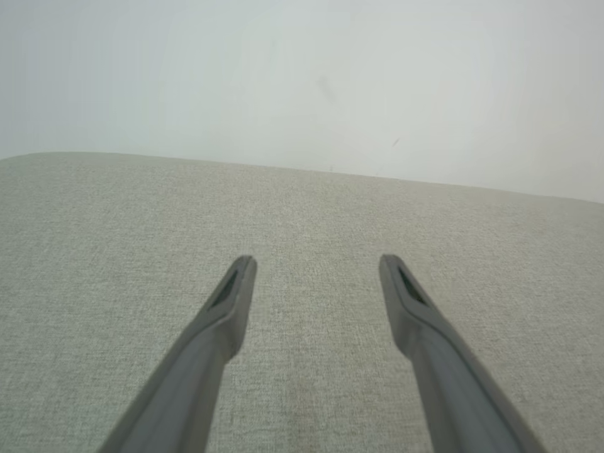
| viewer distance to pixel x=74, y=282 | 8.0 in. |
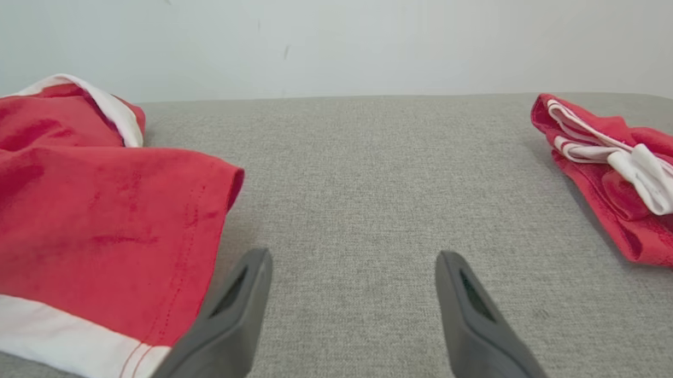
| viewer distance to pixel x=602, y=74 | 22.3 in. |
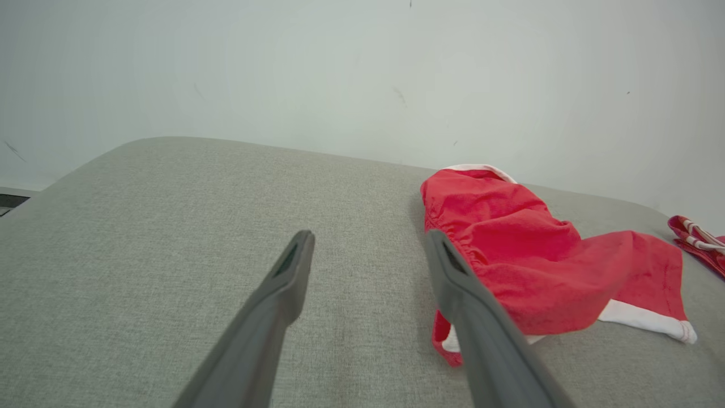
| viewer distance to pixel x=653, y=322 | 9.0 in. |
